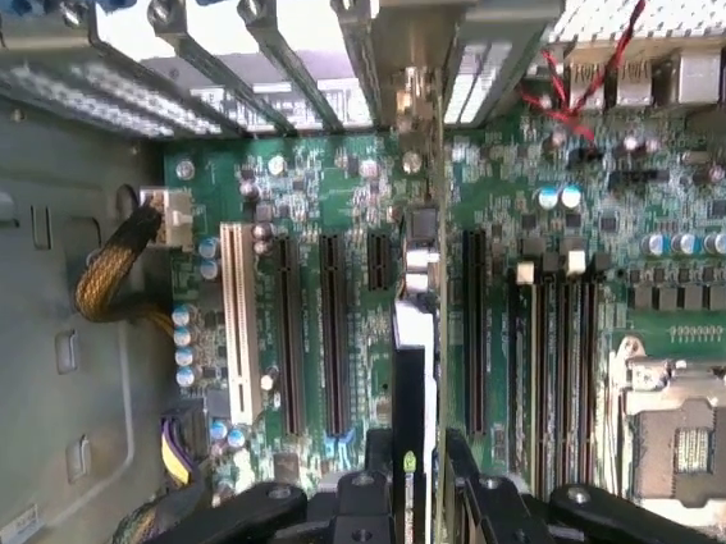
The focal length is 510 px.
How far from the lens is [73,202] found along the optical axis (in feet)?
0.589

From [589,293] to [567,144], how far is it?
63mm

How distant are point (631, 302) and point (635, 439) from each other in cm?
6.1

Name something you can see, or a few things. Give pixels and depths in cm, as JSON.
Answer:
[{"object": "CPU socket", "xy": [692, 449], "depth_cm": 21.2}, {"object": "gpu", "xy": [411, 359], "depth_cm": 13.4}]

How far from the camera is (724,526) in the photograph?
213 millimetres

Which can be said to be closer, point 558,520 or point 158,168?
point 558,520

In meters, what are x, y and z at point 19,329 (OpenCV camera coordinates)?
(-0.103, 0.017, 0.153)

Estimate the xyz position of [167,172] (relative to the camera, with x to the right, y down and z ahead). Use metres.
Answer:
(-0.086, -0.044, 0.225)

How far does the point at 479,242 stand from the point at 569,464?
0.353ft

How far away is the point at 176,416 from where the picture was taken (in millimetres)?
209

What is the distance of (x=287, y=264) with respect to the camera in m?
0.219

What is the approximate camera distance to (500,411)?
0.220 meters

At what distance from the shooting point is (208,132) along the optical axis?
0.693 ft

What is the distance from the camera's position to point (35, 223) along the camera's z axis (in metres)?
0.161

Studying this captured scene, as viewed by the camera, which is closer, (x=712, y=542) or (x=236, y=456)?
(x=712, y=542)

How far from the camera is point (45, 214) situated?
0.166 m

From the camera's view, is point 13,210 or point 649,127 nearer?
point 13,210

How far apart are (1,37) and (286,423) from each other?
167mm
